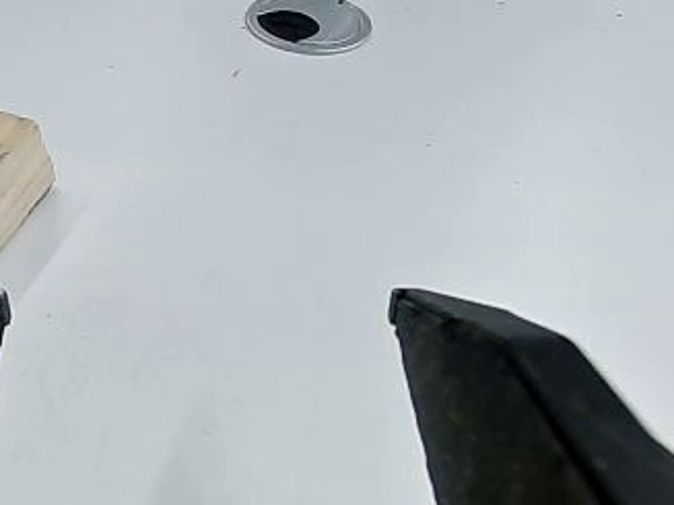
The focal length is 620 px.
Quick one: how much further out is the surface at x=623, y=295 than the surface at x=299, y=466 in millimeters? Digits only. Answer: 61
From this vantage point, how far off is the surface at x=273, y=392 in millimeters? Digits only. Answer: 164
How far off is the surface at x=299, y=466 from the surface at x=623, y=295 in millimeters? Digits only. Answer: 118
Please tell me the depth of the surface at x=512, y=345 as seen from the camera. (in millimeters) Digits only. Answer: 75
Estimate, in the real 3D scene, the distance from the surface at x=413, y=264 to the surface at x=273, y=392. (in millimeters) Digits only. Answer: 66
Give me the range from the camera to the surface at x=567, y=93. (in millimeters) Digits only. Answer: 290
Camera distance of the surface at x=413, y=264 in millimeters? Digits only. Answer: 205
